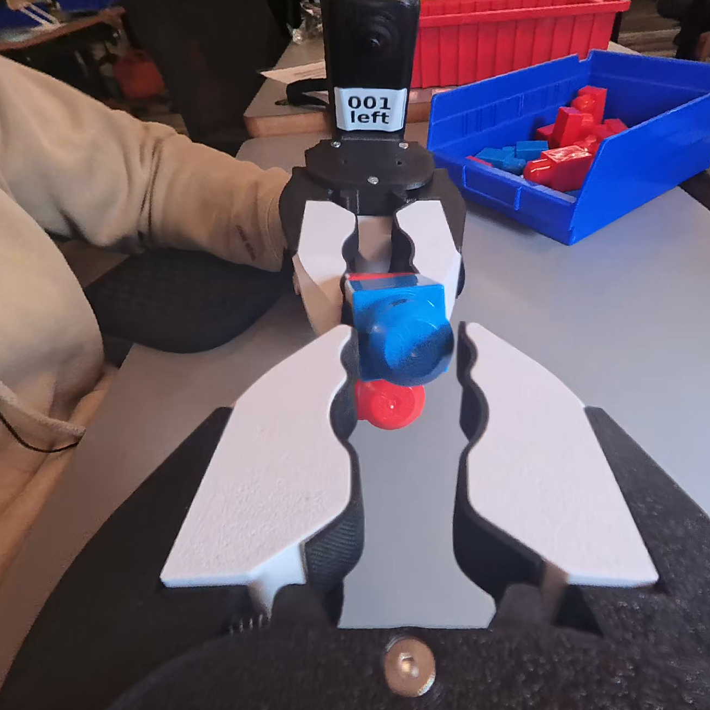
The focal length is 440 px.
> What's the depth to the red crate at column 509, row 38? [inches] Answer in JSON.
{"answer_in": 27.9}
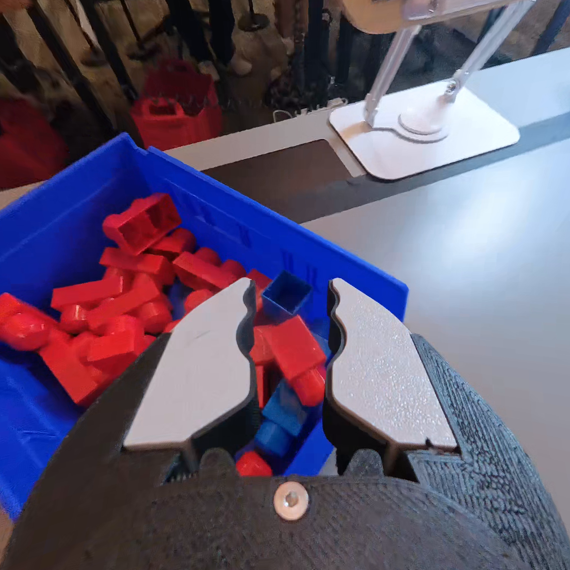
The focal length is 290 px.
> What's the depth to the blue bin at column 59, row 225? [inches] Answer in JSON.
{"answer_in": 10.2}
